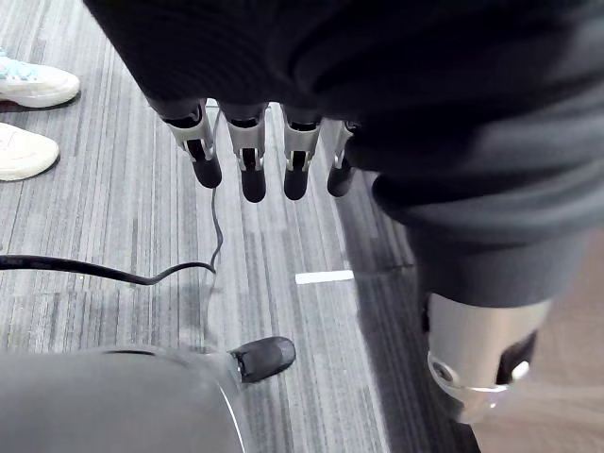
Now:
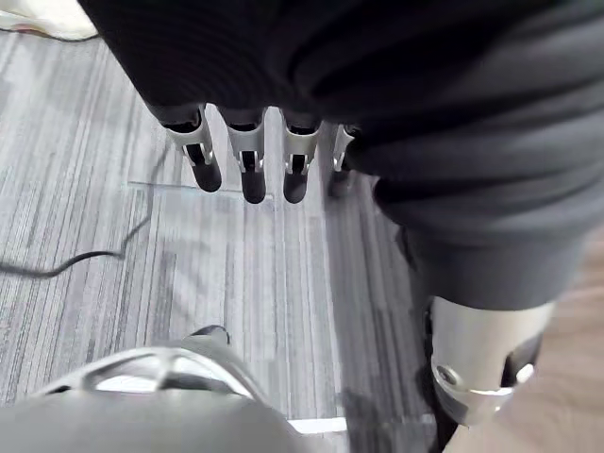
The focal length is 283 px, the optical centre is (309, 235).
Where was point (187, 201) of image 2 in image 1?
hidden
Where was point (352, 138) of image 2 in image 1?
on the gripper
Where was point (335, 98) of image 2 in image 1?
on the gripper
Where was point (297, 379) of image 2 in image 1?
[318, 259]
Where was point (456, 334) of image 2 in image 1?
on the gripper
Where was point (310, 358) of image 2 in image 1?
[327, 242]
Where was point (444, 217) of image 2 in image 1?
on the gripper
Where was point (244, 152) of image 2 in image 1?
on the gripper
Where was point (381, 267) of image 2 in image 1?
hidden
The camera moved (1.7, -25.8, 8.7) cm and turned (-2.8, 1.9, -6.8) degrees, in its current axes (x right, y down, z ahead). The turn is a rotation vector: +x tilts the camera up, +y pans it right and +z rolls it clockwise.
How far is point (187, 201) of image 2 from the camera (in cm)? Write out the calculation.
Same point in image 1: hidden, so can't triangulate
Estimated depth ≈ 60.9 cm
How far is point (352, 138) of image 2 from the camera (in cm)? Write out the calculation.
Same point in image 1: it moves with the camera, so can't triangulate
Estimated depth ≈ 7.8 cm
